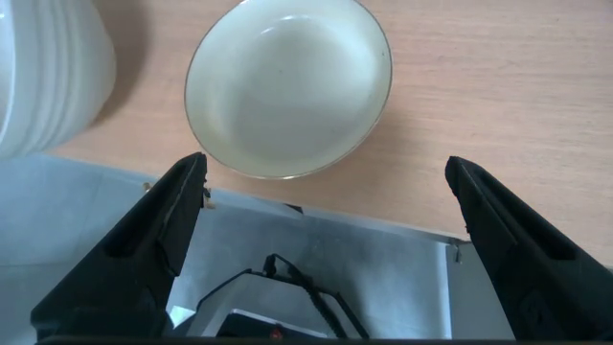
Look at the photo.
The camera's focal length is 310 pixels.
The spot at pixel (345, 77) is at a depth of 9 inches.
The z-distance from the camera to the spot at pixel (370, 218) is 8 inches.
The camera sees the spot at pixel (554, 142) at a depth of 8 inches.
